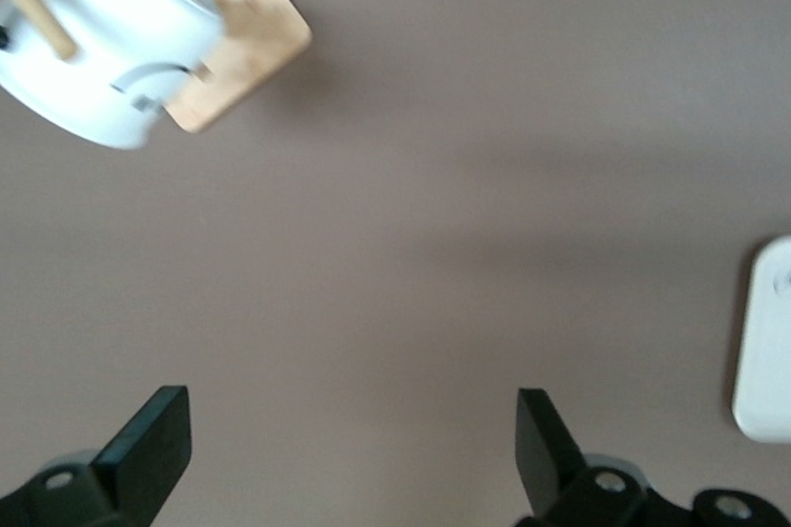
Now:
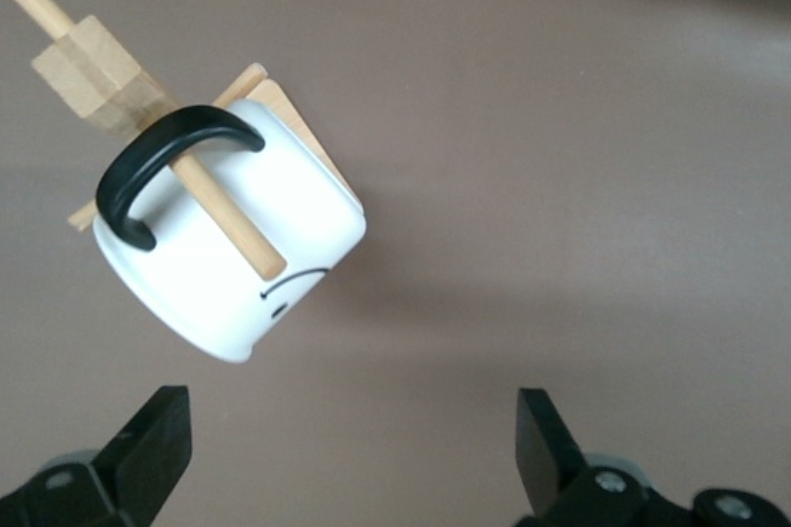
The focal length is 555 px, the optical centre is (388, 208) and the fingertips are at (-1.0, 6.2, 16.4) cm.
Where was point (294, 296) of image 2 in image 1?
[158, 92]
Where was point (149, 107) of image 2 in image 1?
out of view
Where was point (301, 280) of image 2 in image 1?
[162, 77]
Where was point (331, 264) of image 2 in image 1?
[188, 63]
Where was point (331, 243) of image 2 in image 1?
[177, 41]
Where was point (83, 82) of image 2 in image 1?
out of view
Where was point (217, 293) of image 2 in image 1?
[75, 86]
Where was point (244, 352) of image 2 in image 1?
[124, 139]
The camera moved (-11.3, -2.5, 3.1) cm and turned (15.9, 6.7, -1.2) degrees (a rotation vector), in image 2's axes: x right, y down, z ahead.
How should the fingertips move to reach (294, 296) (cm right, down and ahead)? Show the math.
In image 1: (158, 92)
Lens distortion: small
With the camera's turn undone = (158, 92) rotated by (-15.9, -6.7, 1.2) degrees = (84, 240)
Parallax in x = 84 − 294 = -210 px
Pixels from centre = 84 − 388 = -304 px
Depth = (focal length × move right − pixels from centre × move ahead) ÷ parallax = (555 × (-11.3) − (-304) × 3.1) ÷ (-210) = (-6271.5 − (-942.4)) ÷ (-210) = -5329.1 ÷ (-210) = 25.4 cm
Right of the camera = (x − centre x) × depth ÷ focal length = (294 − 388) × 25.4 ÷ 555 = -4.3 cm
Down from the camera = (y − centre y) × depth ÷ focal length = (296 − 208) × 25.4 ÷ 555 = 4.0 cm
Offset = (right, down, depth) − fingertips = (-4.3, 4.0, 25.4) − (-1.0, 6.2, 16.4) = (-3.3, -2.2, 9.0) cm
Would the fingertips close on that exact spot? no
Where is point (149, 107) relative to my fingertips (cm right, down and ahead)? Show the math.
In image 1: out of view, so can't triangulate
Estimated depth ≈ 19.9 cm
Right of the camera = (x − centre x) × depth ÷ focal length = (149 − 388) × 19.9 ÷ 555 = -8.6 cm
Down from the camera = (y − centre y) × depth ÷ focal length = (107 − 208) × 19.9 ÷ 555 = -3.6 cm
Offset = (right, down, depth) − fingertips = (-8.6, -3.6, 19.9) − (-1.0, 6.2, 16.4) = (-7.6, -9.8, 3.5) cm
Would the fingertips close on that exact spot? no
